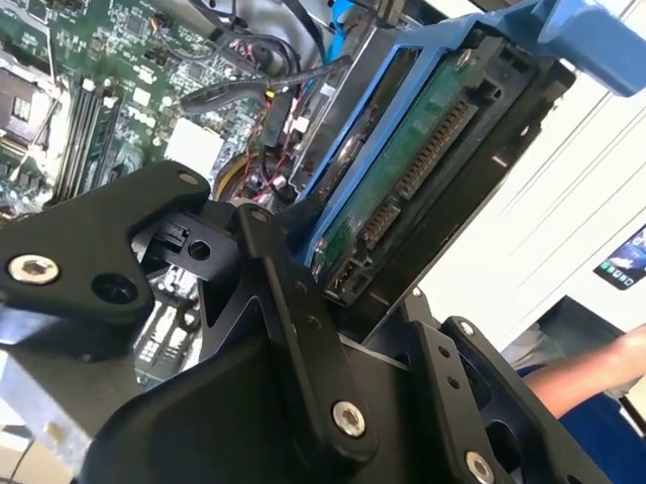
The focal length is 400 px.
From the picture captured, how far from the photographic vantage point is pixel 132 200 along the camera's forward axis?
8.6cm

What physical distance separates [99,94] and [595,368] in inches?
32.87

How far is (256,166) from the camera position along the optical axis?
1.090 ft

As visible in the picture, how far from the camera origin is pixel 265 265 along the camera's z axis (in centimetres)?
8.7

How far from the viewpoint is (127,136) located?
38.1 centimetres

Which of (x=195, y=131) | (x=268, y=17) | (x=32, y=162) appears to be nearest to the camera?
(x=268, y=17)

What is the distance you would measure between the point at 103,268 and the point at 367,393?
5.5cm

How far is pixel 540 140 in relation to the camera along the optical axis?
392 millimetres

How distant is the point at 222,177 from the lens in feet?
1.083

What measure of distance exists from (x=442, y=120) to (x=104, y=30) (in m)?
0.359

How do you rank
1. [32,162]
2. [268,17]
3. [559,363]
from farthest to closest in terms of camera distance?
1. [559,363]
2. [32,162]
3. [268,17]

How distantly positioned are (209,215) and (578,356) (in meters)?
0.821

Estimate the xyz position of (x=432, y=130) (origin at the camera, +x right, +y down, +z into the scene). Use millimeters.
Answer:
(26, -27, 94)

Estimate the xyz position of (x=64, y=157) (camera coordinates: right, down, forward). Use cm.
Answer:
(-25.7, -8.7, 39.1)

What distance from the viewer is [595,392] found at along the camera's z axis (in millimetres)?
700

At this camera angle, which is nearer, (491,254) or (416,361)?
(416,361)

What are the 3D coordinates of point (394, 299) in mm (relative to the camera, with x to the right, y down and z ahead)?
(19, 15, 107)

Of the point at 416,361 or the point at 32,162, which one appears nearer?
the point at 416,361

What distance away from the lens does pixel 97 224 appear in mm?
75

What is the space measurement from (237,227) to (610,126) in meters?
0.423

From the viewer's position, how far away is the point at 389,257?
0.337 feet

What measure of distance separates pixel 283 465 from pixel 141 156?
1.291ft

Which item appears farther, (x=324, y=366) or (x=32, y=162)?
(x=32, y=162)
